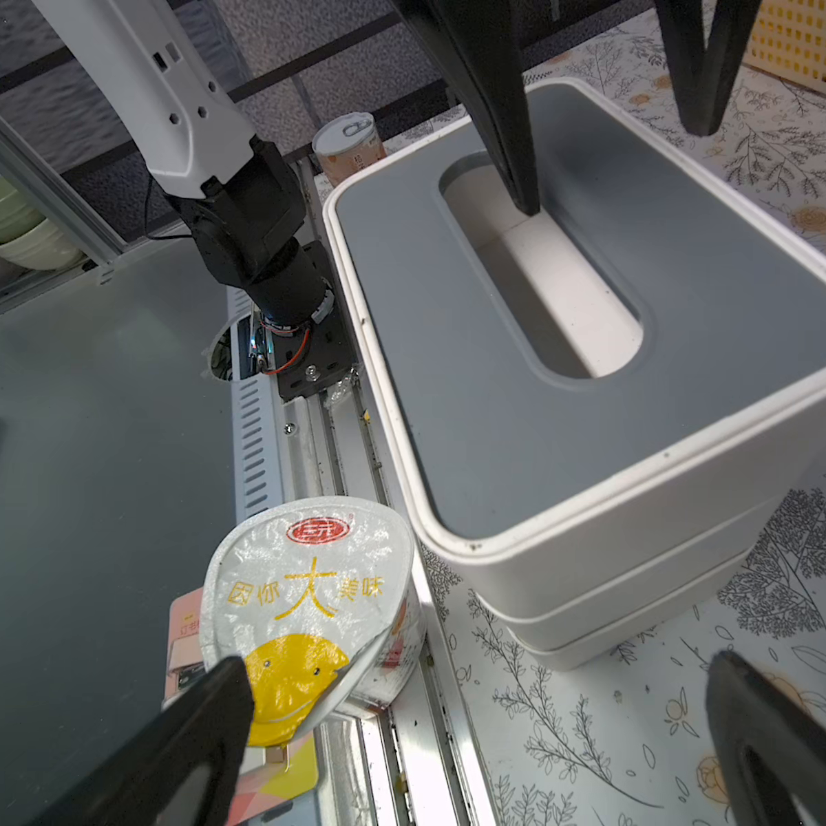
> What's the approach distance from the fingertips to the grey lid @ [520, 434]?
Approx. 4.2 cm.
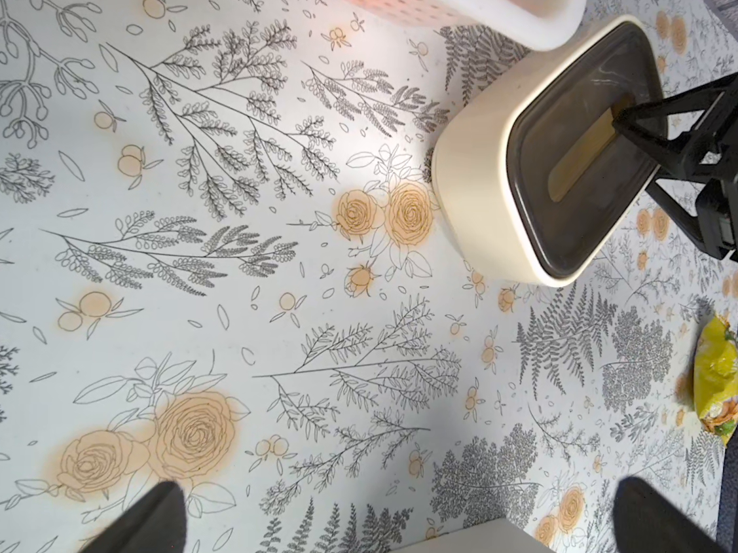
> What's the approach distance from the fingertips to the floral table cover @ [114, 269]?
Approx. 11.2 cm.
